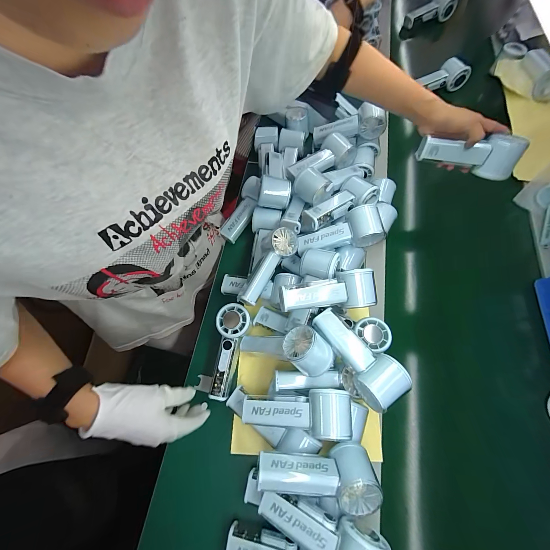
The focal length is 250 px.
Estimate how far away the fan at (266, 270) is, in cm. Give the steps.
Edge pixels: (290, 229), (251, 305)
Physical size ~ 15.3 cm
Apparent size = sqrt((290 - 251)**2 + (305 - 229)**2) = 85 px
Depth = focal length * physical size / apparent size = 250 * 15.3 / 85 = 45.0 cm
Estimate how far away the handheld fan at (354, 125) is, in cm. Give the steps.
Edge pixels: (313, 129), (386, 120)
Physical size ~ 16.3 cm
Apparent size = sqrt((386 - 313)**2 + (129 - 120)**2) = 74 px
Depth = focal length * physical size / apparent size = 250 * 16.3 / 74 = 55.1 cm
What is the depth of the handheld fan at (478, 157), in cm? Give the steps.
Edge pixels: (414, 155), (522, 155)
Physical size ~ 17.9 cm
Apparent size = 522 - 414 = 108 px
Depth = focal length * physical size / apparent size = 250 * 17.9 / 108 = 41.4 cm
